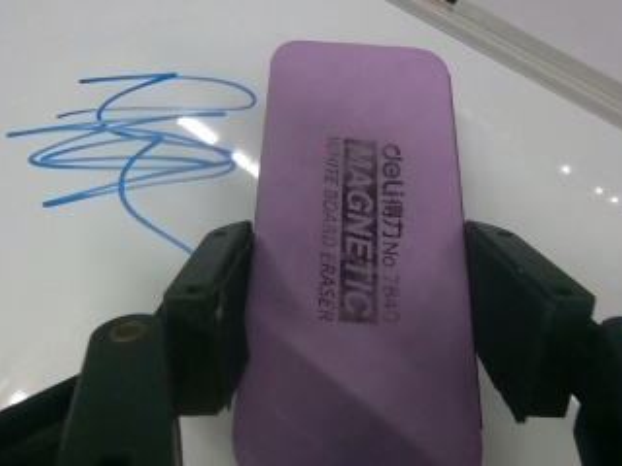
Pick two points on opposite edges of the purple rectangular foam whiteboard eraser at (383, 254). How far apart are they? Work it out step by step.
Physical span ≈ 4.4 cm
Edges: (253, 254), (463, 254)
Span in pixels = 463 − 253 = 210 px
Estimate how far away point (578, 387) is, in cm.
6.9
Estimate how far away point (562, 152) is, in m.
0.143
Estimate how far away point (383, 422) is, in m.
0.078
